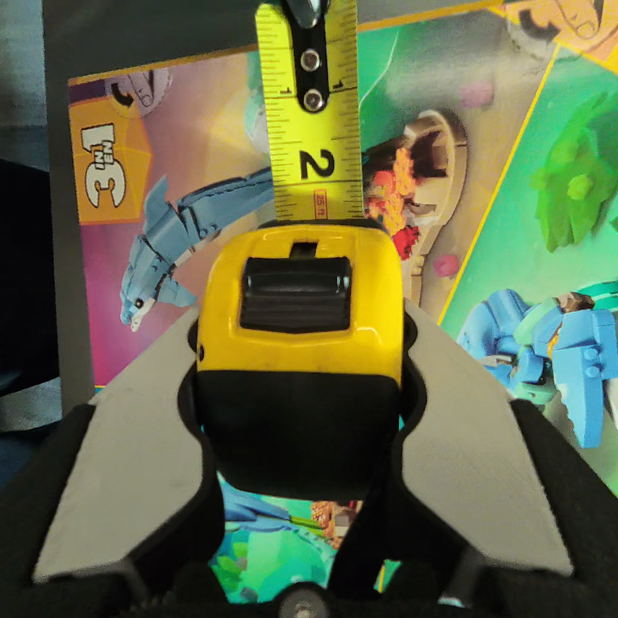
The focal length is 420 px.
Prompt: am i right that the spot at pixel <349, 174> is further from camera than the spot at pixel <212, 173>
A. No
B. Yes
Response: A. No

Prompt: am i right that the spot at pixel <430, 6> is further from camera than the spot at pixel <103, 560>
A. Yes
B. No
Response: A. Yes

Prompt: am i right that the spot at pixel <78, 109> is further from camera than the spot at pixel <182, 387>
A. No
B. Yes
Response: B. Yes

Prompt: Please report the distance between the lens and the spot at pixel <493, 460>.
A. 2 inches
B. 3 inches
Response: B. 3 inches

